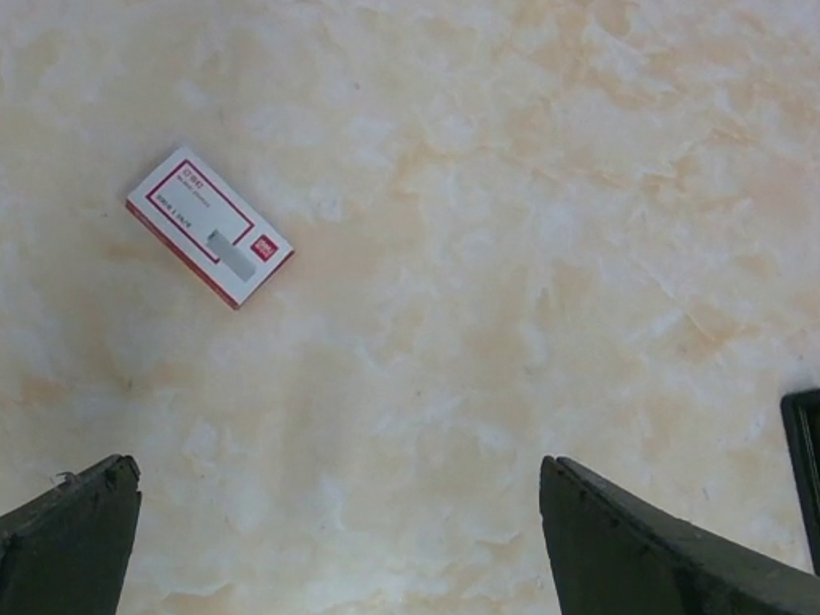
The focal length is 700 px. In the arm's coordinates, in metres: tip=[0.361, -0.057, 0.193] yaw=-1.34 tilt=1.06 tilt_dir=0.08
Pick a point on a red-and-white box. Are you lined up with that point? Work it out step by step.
Red-and-white box: at (186, 204)
Where the gripper would land if lowered straight down: (235, 492)
Gap right in the image ≈ -0.029 m
Gap up in the image ≈ 0.127 m
Image right, in the arm's axes = (cos(yaw), sin(yaw)) = (cos(-1.34), sin(-1.34)) = (0.229, -0.973)
Image up, in the arm's axes = (-sin(yaw), cos(yaw)) = (0.973, 0.229)
Move = gap right × image right + gap up × image up = -0.029 × (0.229, -0.973) + 0.127 × (0.973, 0.229) = (0.117, 0.057) m
Target = tip + move = (0.361, -0.057) + (0.117, 0.057) = (0.478, 0.000) m
Distance to move = √(0.117² + 0.057²) = 0.130 m
Lined up (within 0.02 m)? 0.130 ≥ 0.02, so no
